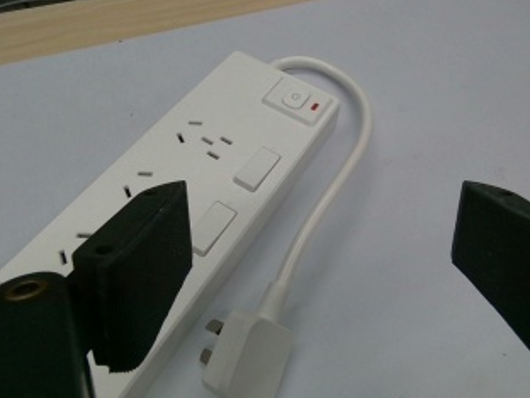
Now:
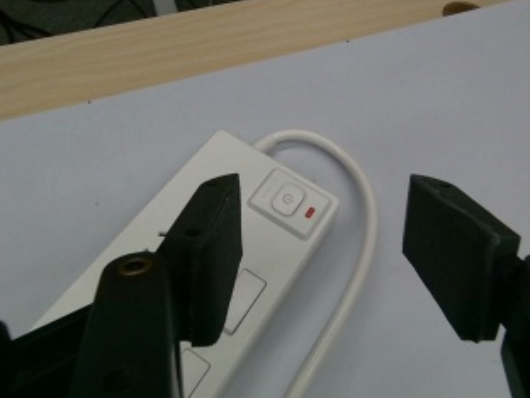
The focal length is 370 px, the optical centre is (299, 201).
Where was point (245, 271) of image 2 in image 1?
[262, 147]
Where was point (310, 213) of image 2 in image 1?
[314, 107]
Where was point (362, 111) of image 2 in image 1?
[356, 46]
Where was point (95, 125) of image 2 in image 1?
[126, 58]
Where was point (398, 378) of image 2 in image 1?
[397, 240]
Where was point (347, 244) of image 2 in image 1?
[348, 142]
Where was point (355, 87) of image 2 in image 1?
[349, 28]
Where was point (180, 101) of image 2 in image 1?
[198, 40]
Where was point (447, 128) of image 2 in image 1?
[431, 58]
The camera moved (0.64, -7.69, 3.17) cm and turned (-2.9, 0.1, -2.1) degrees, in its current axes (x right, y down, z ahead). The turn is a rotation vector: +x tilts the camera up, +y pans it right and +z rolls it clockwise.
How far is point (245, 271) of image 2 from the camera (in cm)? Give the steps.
Same point in image 1: (262, 147)
Lens distortion: small
With the camera's turn undone = (262, 147) rotated by (2.9, -0.1, 2.1) degrees = (263, 126)
Parallax in y = 126 − 271 = -145 px
Pixels from centre = 126 − 201 = -75 px
Depth = (focal length × move down − pixels from centre × move ahead) / parallax = (370 × (-7.69) − (-75) × 3.17) / (-145) = (-2845.3 − (-237.75)) / (-145) = -2607.55 / (-145) = 18.0 cm
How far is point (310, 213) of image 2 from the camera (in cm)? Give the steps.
Same point in image 1: (314, 107)
Lens distortion: small
With the camera's turn undone = (314, 107) rotated by (2.9, -0.1, 2.1) degrees = (317, 87)
Parallax in y = 87 − 213 = -126 px
Pixels from centre = 87 − 201 = -114 px
Depth = (focal length × move down − pixels from centre × move ahead) / parallax = (370 × (-7.69) − (-114) × 3.17) / (-126) = (-2845.3 − (-361.38)) / (-126) = -2483.92 / (-126) = 19.7 cm
